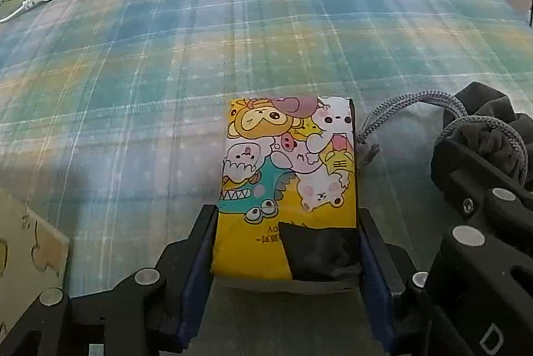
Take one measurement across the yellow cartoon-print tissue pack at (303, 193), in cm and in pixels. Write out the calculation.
Physical size: about 4.6 cm
Endpoints: (219, 197), (356, 192)
Size in the image = sqrt((356 - 219)^2 + (197 - 192)^2) = 137 px
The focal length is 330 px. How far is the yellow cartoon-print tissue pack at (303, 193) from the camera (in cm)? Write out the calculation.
Distance = focal length * physical size / size in the image = 330 * 4.6 / 137 = 11.1 cm
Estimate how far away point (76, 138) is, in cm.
16.7
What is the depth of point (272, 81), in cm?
19.2
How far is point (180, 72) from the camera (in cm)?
19.8
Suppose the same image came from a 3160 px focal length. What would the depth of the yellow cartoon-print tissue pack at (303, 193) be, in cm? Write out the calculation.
Distance = focal length * physical size / size in the image = 3160 * 4.6 / 137 = 106.1 cm
